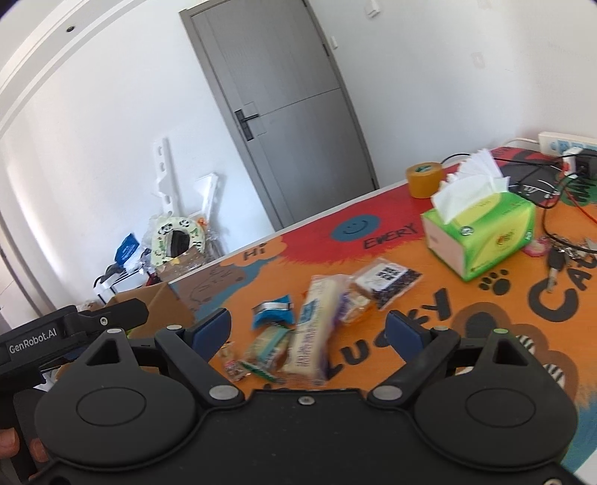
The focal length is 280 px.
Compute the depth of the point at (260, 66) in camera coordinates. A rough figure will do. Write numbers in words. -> one hundred sixty centimetres
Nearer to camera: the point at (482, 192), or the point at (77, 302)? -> the point at (482, 192)
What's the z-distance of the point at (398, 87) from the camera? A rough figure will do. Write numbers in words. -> one hundred ten centimetres
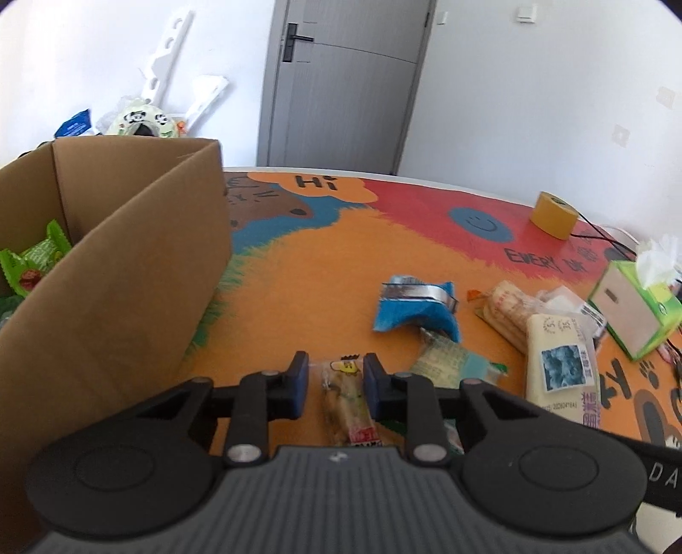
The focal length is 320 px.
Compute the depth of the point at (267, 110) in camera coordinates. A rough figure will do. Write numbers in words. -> one hundred fifty-one centimetres
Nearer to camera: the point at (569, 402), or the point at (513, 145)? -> the point at (569, 402)
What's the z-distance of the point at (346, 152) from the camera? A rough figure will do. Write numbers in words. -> one hundred seventy-eight centimetres
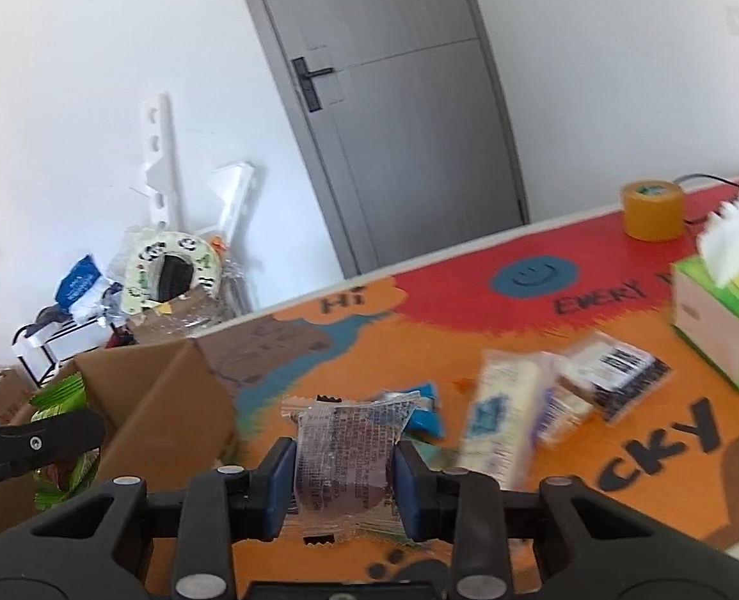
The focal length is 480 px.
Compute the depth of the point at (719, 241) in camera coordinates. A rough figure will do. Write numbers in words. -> twenty-seven centimetres
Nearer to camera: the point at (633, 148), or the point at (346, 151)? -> the point at (633, 148)
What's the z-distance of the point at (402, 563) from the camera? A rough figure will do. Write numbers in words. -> twenty-four centimetres
